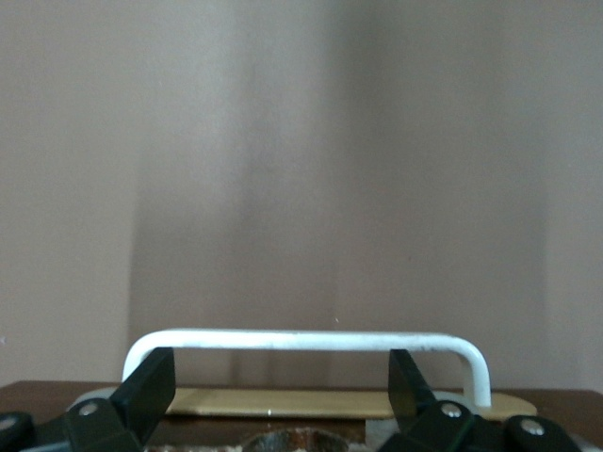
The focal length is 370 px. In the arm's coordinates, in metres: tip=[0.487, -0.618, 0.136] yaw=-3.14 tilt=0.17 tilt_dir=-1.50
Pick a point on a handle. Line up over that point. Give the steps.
Handle: at (302, 340)
Going straight down, the gripper lands at: (295, 317)
Offset right in the picture ~ 0.010 m
Offset up in the picture ~ 0.010 m, after correcting for the viewing angle (in raw pixels, the point is below the landing spot)
Picture right, in the arm's axes = (cos(yaw), sin(yaw)) = (cos(-3.14), sin(-3.14)) = (-1.000, -0.002)
Picture up, in the arm's axes = (-sin(yaw), cos(yaw)) = (0.002, -1.000)
Move = offset right * picture right + offset up * picture up = 0.010 * (-1.000, -0.002) + 0.010 * (0.002, -1.000) = (-0.010, -0.010) m
Target = tip + move = (0.487, -0.618) + (-0.010, -0.010) = (0.477, -0.628) m
Length of the move = sqrt((-0.010)**2 + (-0.010)**2) = 0.014 m
Lined up to begin with (within 0.02 m)? 0.014 < 0.02, so yes
